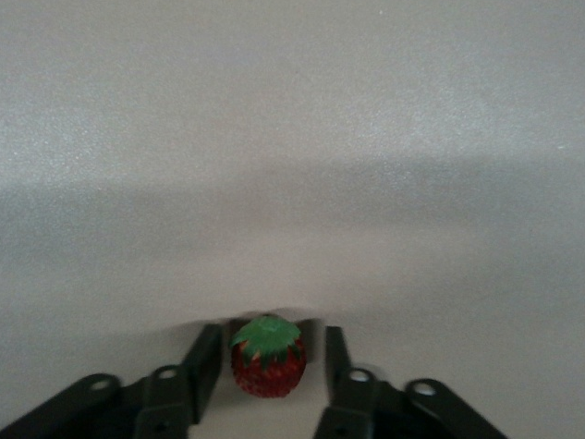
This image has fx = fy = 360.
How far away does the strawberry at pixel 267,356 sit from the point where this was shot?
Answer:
That's 13.8 centimeters.
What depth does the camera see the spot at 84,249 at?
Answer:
I'd estimate 14.7 centimeters.
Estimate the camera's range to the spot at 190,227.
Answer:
Maybe 15.0 centimeters.
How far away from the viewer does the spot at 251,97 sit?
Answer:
14.6 centimeters, roughly.
